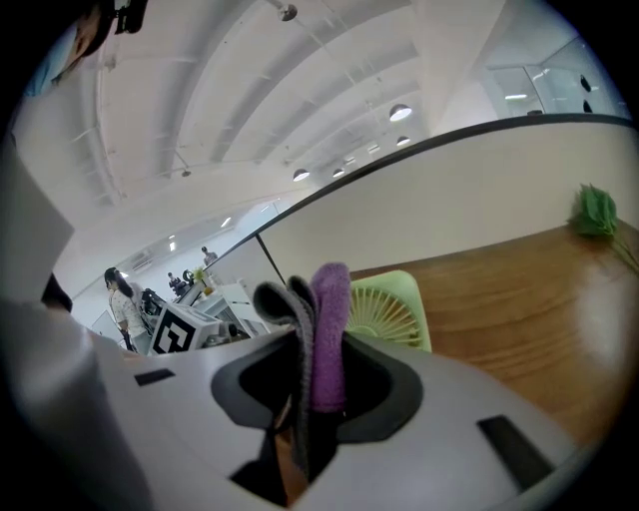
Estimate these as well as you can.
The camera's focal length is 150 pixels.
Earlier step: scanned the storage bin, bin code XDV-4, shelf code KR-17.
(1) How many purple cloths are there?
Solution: Just one
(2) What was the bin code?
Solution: The bin code was XDV-4.
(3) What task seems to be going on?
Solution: Picking up or moving cloths
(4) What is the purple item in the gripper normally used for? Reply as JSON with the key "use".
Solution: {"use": "wiping and cleaning surfaces"}
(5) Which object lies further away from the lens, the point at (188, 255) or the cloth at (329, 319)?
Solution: The point at (188, 255)
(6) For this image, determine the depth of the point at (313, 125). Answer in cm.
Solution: Approximately 364.1 centimeters
